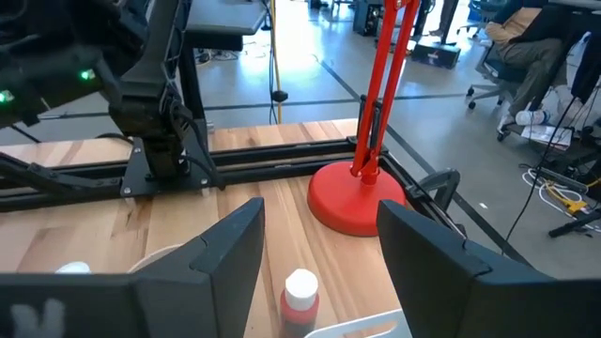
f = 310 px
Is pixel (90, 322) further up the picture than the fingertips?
no

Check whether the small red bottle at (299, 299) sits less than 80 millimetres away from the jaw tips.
no

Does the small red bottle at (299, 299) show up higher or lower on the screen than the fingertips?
lower

